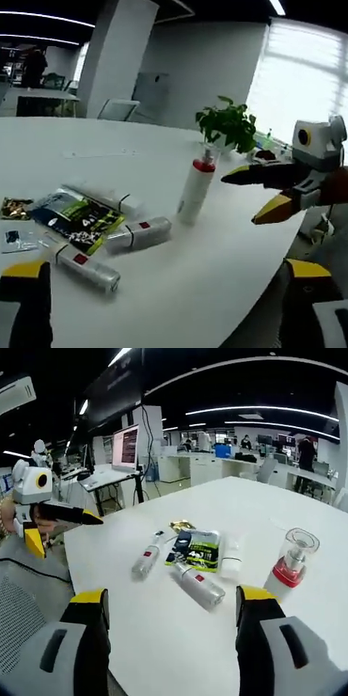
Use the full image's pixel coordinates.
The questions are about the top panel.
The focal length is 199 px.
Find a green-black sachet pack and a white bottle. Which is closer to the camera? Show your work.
Green-black sachet pack: pixel (78, 217), depth ≈ 32.0 cm
White bottle: pixel (195, 189), depth ≈ 38.0 cm
Compare the depths: 32.0 < 38.0
Closer to the camera: green-black sachet pack
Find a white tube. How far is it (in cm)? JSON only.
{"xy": [102, 198], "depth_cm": 37.8}
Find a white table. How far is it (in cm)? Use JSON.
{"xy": [3, 152], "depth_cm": 44.9}
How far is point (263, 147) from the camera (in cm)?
170.3
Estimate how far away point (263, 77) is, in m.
2.254
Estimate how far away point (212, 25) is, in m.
2.612
